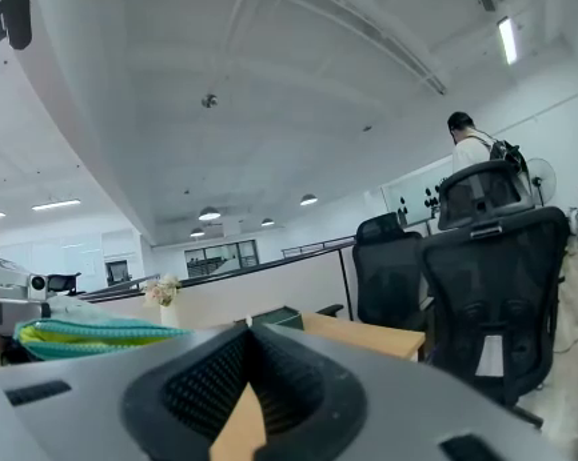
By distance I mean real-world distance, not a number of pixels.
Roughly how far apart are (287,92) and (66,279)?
145.22 inches

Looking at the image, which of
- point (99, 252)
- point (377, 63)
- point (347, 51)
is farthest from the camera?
point (99, 252)

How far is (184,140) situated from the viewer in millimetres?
3242

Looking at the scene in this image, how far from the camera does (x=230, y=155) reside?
4.160 m

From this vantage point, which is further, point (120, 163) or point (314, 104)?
point (314, 104)

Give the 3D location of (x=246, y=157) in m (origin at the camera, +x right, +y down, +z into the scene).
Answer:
(-0.965, -1.712, 4.450)

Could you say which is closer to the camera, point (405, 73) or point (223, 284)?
point (223, 284)

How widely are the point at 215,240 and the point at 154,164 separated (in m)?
3.517

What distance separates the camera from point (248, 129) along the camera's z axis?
11.773 ft

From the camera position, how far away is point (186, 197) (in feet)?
16.279

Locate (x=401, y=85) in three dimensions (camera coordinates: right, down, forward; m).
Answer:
(2.279, -2.721, 3.235)

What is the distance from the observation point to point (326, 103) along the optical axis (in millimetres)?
3426

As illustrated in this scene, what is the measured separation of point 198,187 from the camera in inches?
187.89

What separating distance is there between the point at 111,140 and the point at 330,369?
2.407 metres

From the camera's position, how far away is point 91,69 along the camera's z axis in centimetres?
73.1

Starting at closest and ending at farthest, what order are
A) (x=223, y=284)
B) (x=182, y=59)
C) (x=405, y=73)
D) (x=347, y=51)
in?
(x=223, y=284), (x=182, y=59), (x=347, y=51), (x=405, y=73)

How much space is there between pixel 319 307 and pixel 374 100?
4201mm

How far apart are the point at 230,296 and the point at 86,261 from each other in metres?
5.157

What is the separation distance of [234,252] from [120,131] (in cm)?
544.2

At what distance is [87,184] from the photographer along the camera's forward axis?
3.074 m

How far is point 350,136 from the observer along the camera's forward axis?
4.910 metres

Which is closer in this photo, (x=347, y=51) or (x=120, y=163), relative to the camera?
(x=120, y=163)

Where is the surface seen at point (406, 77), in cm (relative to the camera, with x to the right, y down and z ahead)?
(229.2, -274.2, 301.0)
